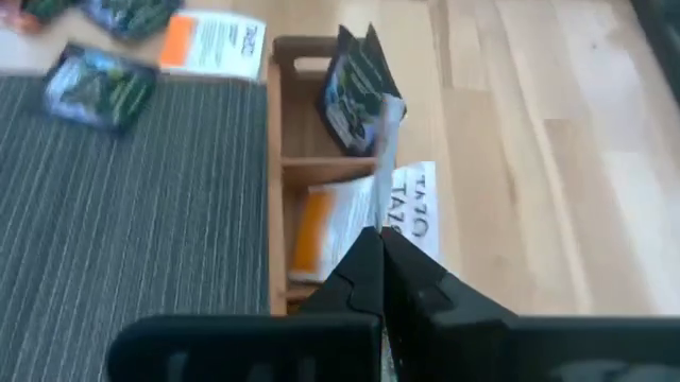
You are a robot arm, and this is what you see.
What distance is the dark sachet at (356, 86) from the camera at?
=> 22 cm
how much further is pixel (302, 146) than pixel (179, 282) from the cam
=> 5 cm
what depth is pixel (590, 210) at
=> 28 cm
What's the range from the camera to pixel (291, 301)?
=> 18 cm
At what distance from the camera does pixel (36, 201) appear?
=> 22 cm
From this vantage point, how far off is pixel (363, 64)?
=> 21 cm
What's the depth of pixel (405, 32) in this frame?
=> 33 cm
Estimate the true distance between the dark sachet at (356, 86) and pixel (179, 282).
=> 17 cm
